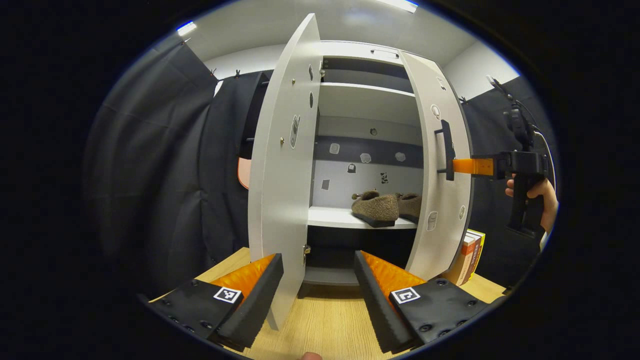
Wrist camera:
I need to know which is nearer the camera, the white shoe cabinet at x=367, y=102 or the spot at pixel x=225, y=89.
=> The white shoe cabinet at x=367, y=102.
Which is closer to where the photo was taken from, the spot at pixel x=388, y=257 or the spot at pixel x=358, y=111?
=> The spot at pixel x=388, y=257 is closest.
Checking: how far is the spot at pixel x=420, y=135 from my camera right now, in cm? Roughly is fine.
=> Depth: 67 cm.
What's the camera's distance to the spot at pixel x=212, y=232, in cm? Roughly is fine.
=> Its depth is about 85 cm.
